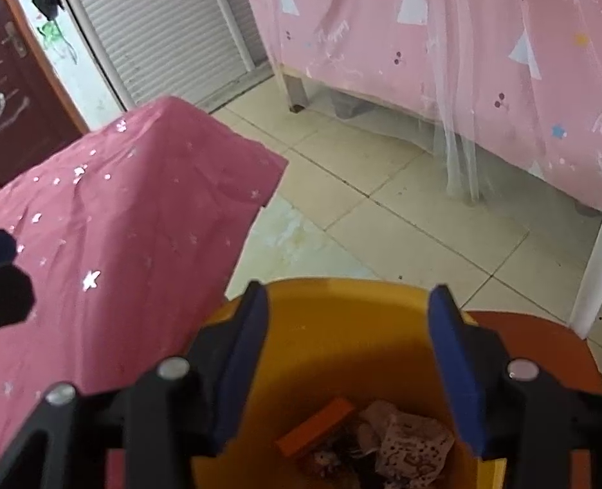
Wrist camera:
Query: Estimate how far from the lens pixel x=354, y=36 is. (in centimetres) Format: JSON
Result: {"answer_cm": 111.0}
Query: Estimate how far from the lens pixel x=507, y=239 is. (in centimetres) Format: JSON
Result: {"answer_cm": 96.8}
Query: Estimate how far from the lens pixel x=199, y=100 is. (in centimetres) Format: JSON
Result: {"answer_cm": 210.3}
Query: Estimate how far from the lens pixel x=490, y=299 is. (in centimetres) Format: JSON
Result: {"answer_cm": 89.3}
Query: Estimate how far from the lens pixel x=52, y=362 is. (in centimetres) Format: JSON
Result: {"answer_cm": 17.0}
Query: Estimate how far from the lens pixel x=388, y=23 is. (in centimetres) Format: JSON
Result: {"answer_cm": 97.1}
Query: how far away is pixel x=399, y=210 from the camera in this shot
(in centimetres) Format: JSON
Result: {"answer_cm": 118.3}
